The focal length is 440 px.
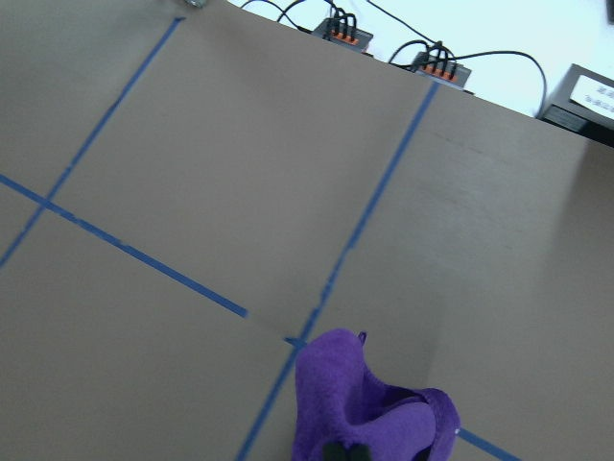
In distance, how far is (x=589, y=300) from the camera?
19.76 inches

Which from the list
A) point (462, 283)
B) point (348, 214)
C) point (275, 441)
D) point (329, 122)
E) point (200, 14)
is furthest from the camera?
point (200, 14)

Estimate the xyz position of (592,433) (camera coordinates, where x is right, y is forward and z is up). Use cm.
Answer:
(29.5, 45.8, -21.2)

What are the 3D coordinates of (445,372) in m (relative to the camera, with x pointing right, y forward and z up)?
(0.152, 0.489, -0.158)

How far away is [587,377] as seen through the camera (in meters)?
0.475

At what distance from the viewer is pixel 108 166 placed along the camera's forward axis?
614mm

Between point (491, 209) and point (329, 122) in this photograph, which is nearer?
point (491, 209)

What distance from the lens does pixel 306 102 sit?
621 mm

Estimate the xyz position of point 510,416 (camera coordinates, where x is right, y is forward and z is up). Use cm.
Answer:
(21.5, 46.9, -19.8)

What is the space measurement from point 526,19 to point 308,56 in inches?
15.68

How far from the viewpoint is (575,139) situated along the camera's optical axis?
56.8 centimetres

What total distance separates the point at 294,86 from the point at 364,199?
19.9 centimetres

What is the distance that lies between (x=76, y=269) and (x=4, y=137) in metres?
0.249

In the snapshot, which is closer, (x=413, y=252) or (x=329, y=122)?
(x=413, y=252)

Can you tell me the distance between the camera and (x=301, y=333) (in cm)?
51.7

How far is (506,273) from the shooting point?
520 millimetres

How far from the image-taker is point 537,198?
546mm

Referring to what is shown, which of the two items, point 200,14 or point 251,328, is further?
point 200,14

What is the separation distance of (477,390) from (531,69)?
519mm

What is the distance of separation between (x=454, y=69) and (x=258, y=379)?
0.533 metres

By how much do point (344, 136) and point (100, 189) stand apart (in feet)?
1.113

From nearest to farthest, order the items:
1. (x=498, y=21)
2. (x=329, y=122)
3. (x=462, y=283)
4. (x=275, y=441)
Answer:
(x=275, y=441), (x=462, y=283), (x=329, y=122), (x=498, y=21)

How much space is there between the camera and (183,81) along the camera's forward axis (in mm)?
651
